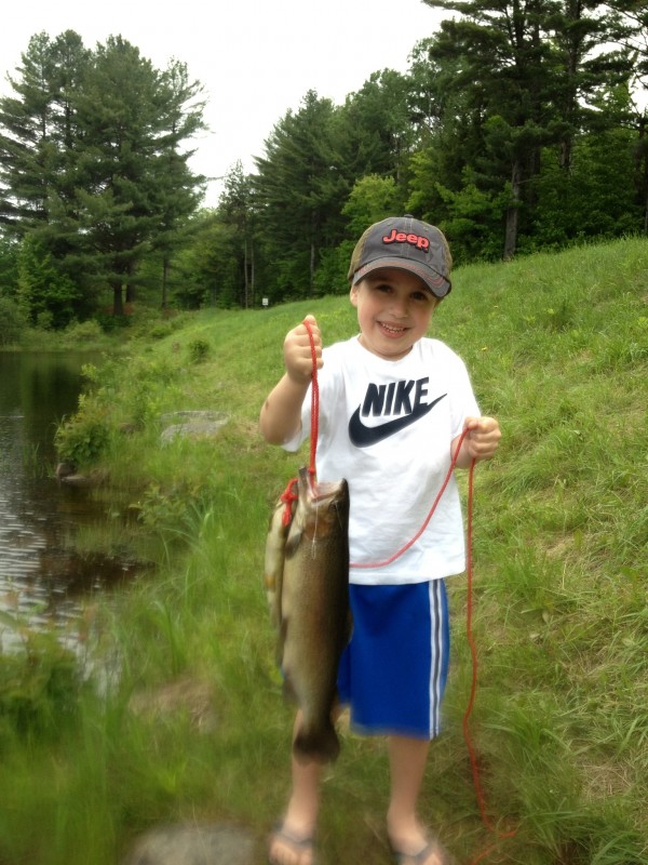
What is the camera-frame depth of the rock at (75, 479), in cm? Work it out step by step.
Opposite edges: (60, 480), (91, 480)
True size across the line of sight ≈ 35.1 cm
Size in the image = 91 − 60 = 31 px
Focal length ≈ 740 px
Depth = focal length × true size / size in the image = 740 × 35.1 / 31 = 837.9 cm
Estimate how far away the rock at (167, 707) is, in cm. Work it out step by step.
Opposite edges: (130, 700), (216, 719)
True size across the line of sight ≈ 37.1 cm
Size in the image = √((216 − 130)² + (719 − 700)²) = 88 px
Depth = focal length × true size / size in the image = 740 × 37.1 / 88 = 312.0 cm
